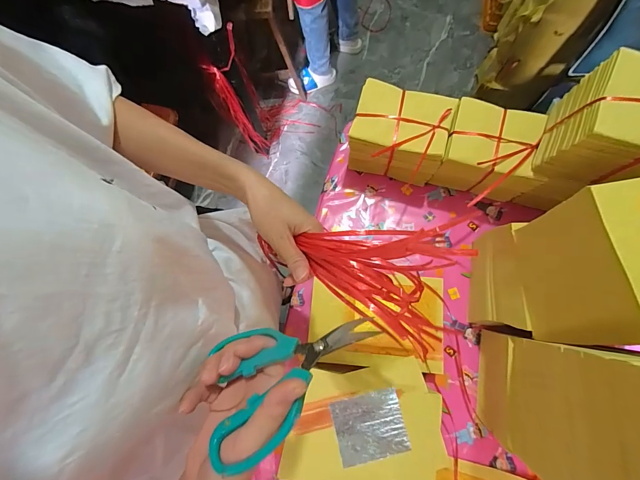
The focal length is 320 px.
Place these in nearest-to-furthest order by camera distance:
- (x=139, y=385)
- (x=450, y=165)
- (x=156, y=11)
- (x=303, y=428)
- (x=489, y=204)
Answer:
1. (x=139, y=385)
2. (x=303, y=428)
3. (x=450, y=165)
4. (x=489, y=204)
5. (x=156, y=11)

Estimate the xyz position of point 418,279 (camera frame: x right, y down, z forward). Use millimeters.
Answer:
(96, 39, 312)

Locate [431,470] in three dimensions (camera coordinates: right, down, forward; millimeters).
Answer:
(164, 340, 470)

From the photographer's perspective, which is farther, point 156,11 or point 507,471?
point 156,11

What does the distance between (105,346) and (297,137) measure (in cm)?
144.4

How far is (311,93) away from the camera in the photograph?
5.062 ft

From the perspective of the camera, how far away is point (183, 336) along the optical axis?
25.8 centimetres

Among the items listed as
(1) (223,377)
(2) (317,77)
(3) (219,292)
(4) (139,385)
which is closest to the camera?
(4) (139,385)

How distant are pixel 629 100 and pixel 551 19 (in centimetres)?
87.7

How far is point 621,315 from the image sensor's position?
12.34 inches

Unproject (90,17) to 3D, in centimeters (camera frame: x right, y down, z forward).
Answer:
(-62.7, -61.0, 87.0)

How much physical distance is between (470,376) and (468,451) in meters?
0.122

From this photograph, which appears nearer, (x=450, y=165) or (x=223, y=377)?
(x=223, y=377)

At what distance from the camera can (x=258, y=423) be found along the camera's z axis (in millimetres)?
215

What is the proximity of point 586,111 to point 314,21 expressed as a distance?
3.741ft

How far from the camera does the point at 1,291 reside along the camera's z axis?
0.146m

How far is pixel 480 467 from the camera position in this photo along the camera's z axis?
0.542m

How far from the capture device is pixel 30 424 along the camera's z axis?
0.158 metres

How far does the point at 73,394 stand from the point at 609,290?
451mm

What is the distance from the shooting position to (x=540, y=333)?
425 millimetres

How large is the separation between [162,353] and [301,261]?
0.487 ft

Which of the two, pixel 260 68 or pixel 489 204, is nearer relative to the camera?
pixel 489 204

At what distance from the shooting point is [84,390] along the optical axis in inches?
7.05
